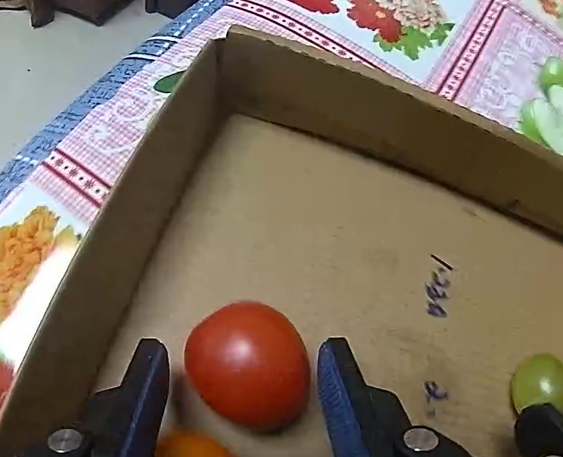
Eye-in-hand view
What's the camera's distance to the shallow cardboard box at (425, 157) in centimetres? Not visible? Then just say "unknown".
It's about 17.1 cm away.
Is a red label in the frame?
No
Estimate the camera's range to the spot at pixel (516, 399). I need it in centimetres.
About 14.0 cm from the camera.
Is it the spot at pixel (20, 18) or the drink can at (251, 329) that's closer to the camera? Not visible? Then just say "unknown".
unknown
